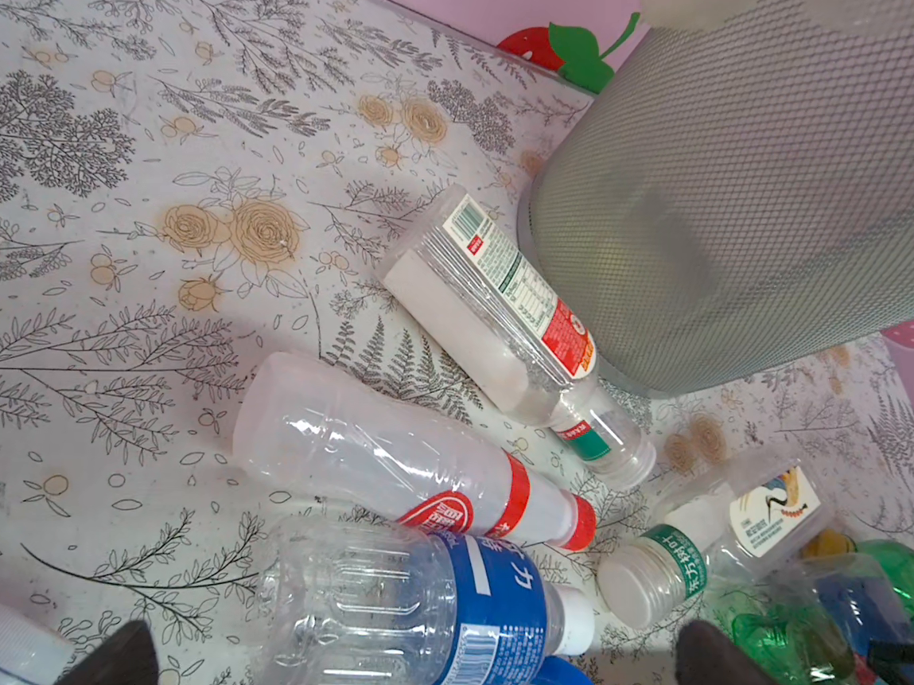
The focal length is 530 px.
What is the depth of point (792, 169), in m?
0.249
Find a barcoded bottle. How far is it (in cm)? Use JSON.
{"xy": [387, 607], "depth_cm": 21.1}
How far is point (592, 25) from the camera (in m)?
0.528
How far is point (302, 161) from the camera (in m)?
0.352
